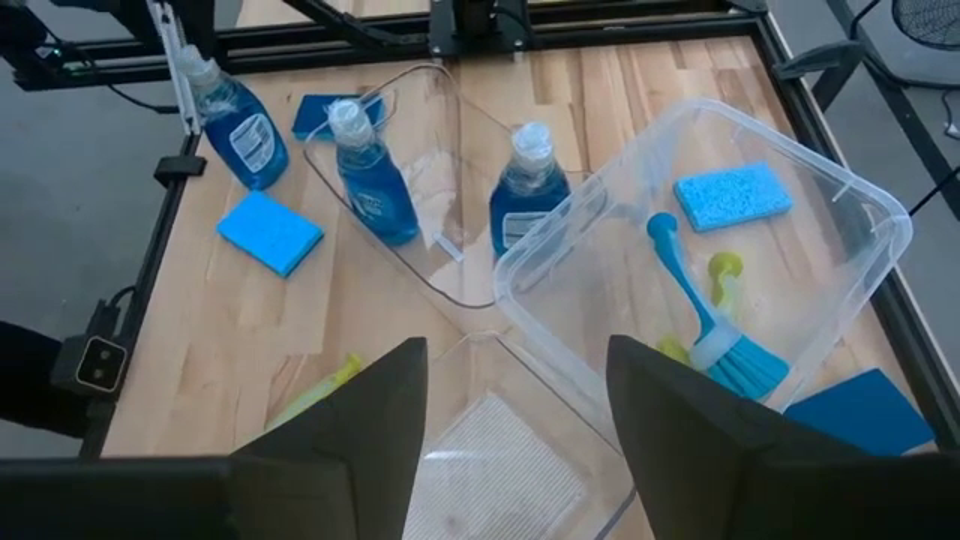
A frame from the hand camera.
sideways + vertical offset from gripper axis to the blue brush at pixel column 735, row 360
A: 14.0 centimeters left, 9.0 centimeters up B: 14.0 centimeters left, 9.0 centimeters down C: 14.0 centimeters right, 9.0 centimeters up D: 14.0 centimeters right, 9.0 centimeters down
D
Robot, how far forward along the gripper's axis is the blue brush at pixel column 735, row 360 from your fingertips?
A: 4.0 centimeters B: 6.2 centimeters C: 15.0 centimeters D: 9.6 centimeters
C
